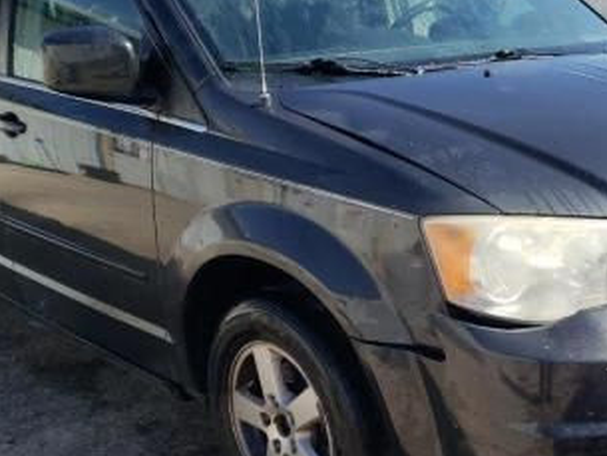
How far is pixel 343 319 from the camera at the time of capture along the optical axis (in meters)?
2.33

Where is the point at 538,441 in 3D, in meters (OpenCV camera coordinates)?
(0.49, 0.45, 2.01)

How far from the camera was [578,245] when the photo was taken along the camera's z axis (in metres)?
2.09

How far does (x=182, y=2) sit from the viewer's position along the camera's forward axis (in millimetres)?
3008

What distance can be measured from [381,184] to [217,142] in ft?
2.09

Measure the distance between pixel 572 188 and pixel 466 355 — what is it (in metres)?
0.45

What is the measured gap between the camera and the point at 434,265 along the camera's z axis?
2119 mm

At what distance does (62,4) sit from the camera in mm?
3526

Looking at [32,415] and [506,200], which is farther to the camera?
[32,415]

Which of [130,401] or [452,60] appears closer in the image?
[452,60]

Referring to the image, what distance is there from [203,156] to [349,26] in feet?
2.38

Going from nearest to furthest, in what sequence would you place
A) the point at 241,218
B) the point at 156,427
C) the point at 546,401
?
1. the point at 546,401
2. the point at 241,218
3. the point at 156,427

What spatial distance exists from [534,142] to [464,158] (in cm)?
19

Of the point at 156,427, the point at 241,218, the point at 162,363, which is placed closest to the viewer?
the point at 241,218

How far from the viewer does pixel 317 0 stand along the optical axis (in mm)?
3197

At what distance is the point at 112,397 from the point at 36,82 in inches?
50.7

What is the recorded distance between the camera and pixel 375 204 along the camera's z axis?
224 centimetres

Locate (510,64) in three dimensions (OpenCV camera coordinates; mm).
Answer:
(625, -492, 2974)

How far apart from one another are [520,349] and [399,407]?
1.19 feet

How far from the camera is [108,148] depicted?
318cm

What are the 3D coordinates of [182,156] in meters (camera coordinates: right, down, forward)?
(-0.34, -0.20, 2.85)

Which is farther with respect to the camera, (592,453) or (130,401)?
(130,401)

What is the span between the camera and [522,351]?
2004mm
